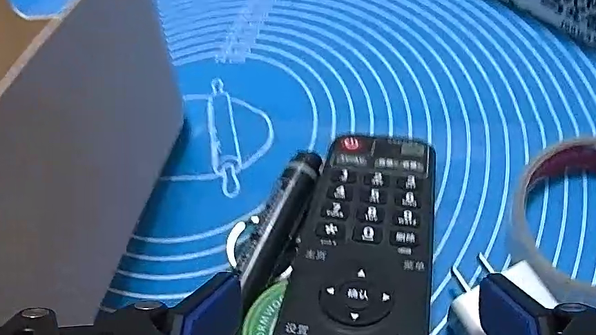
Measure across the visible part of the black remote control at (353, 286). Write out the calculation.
Physical size ≈ 4.9 cm
Endpoints: (287, 282), (430, 291)
Apparent size = √((430 − 287)² + (291 − 282)²) = 143 px
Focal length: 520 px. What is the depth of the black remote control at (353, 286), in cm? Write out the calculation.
Depth = focal length × physical size / apparent size = 520 × 4.9 / 143 = 17.8 cm
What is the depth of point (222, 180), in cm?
24.9
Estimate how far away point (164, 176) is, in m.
0.251
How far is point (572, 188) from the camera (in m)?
0.235
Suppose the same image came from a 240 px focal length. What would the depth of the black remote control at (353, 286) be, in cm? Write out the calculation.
Depth = focal length × physical size / apparent size = 240 × 4.9 / 143 = 8.2 cm
